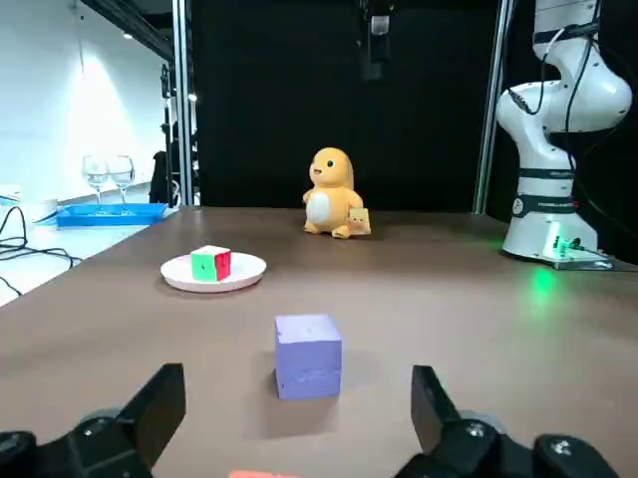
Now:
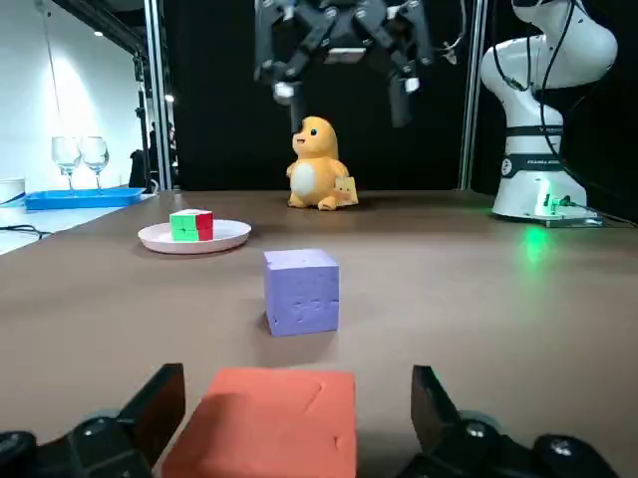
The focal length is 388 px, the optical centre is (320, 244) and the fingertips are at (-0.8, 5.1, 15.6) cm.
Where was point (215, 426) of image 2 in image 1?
out of view
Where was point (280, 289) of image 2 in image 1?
[287, 358]
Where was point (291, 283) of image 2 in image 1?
[297, 354]
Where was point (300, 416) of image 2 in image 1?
out of view
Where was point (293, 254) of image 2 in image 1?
[300, 321]
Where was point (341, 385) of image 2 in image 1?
out of view
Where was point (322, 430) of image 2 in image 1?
out of view
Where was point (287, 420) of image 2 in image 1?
out of view
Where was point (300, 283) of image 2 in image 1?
[306, 354]
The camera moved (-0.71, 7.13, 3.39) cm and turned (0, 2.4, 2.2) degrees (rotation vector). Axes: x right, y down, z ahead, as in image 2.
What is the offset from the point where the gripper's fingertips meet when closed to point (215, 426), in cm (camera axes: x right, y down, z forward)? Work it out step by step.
In image 1: out of view, so can't triangulate
Estimated depth ≈ 13.8 cm
Right of the camera = (x − centre x) × depth / focal length = (215 − 320) × 13.8 / 388 = -3.7 cm
Down from the camera = (y − centre y) × depth / focal length = (426 − 244) × 13.8 / 388 = 6.5 cm
Offset = (right, down, depth) − fingertips = (-3.7, 6.5, 13.8) − (-0.8, 5.1, 15.6) = (-2.9, 1.4, -1.8) cm
Between the fingers? maybe
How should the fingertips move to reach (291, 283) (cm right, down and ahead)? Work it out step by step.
In image 1: (297, 354)
Lens distortion: small
Corrected for the turn = (297, 354) rotated by (0, -2.4, -2.2) degrees = (285, 355)
Disparity in y = 355 − 283 = 72 px
Pixels from centre = 355 − 244 = 111 px
Depth = (focal length × move down − pixels from centre × move ahead) / disparity = (388 × 7.13 − 111 × 3.39) / 72 = (2766.44 − 376.29) / 72 = 2390.15 / 72 = 33.2 cm
Right of the camera = (x − centre x) × depth / focal length = (291 − 320) × 33.2 / 388 = -2.5 cm
Down from the camera = (y − centre y) × depth / focal length = (283 − 244) × 33.2 / 388 = 3.3 cm
Offset = (right, down, depth) − fingertips = (-2.5, 3.3, 33.2) − (-0.8, 5.1, 15.6) = (-1.7, -1.8, 17.6) cm
Between the fingers? no
